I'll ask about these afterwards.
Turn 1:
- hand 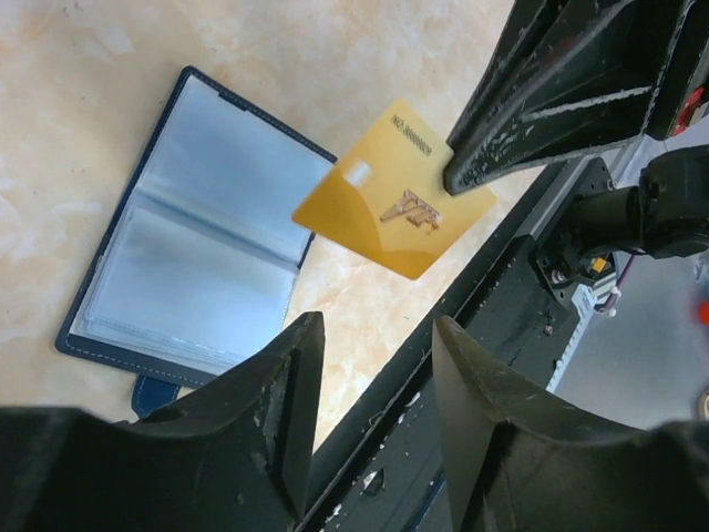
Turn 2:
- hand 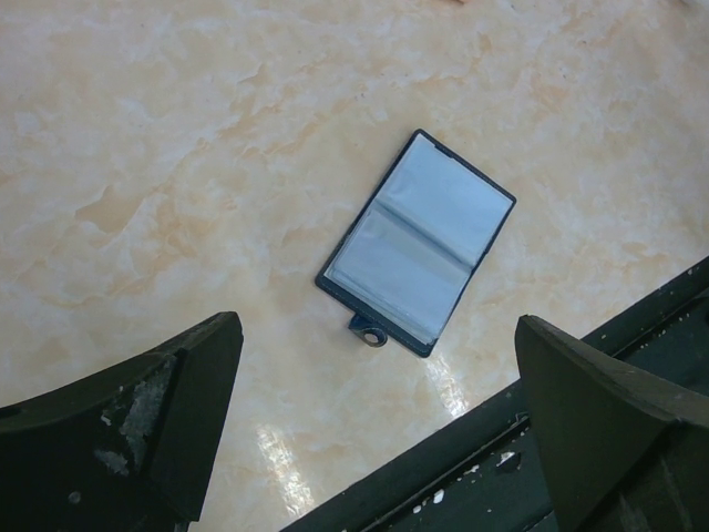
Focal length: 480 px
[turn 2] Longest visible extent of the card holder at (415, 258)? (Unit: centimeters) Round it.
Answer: Approx. 16 cm
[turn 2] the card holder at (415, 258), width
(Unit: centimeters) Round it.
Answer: Approx. 10 cm
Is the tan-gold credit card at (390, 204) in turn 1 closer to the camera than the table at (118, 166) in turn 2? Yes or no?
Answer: Yes
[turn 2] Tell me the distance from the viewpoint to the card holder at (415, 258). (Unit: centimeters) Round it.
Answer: Approx. 37 cm
